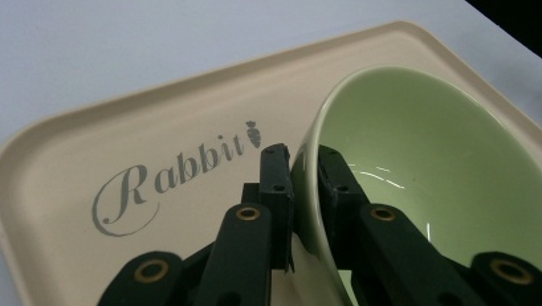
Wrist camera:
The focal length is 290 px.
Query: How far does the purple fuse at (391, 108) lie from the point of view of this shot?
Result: Purple fuse not visible.
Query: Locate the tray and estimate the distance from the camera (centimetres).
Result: (88, 158), 14.0 centimeters
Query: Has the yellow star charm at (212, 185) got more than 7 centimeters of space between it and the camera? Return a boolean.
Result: Not in view.
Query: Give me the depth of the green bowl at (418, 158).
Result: 13.1 centimeters.
